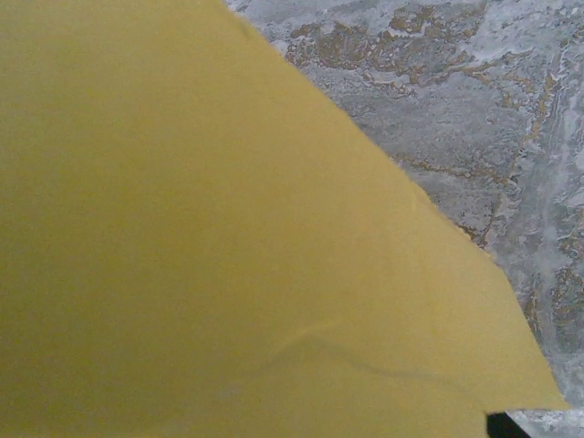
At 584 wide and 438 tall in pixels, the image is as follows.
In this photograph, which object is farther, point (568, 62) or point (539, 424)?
point (539, 424)

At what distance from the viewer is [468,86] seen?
19.4cm

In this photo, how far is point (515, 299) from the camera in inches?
7.55

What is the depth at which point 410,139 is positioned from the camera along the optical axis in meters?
0.213

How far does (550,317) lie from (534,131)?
98 millimetres

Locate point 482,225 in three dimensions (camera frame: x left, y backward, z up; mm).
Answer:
(-106, -199, -4)

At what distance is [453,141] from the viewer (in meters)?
0.201

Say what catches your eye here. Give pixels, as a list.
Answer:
- box [228,229]

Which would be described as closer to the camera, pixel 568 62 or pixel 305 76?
pixel 568 62

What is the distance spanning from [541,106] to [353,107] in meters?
0.101

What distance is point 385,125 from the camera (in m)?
0.220

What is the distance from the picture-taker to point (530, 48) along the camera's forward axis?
178 mm

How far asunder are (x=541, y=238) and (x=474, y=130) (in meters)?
0.067

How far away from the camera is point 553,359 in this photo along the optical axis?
0.620ft

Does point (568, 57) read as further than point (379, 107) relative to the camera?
No

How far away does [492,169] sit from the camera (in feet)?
0.633

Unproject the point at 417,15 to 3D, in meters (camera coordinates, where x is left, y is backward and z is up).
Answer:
(-0.071, -0.202, 0.117)
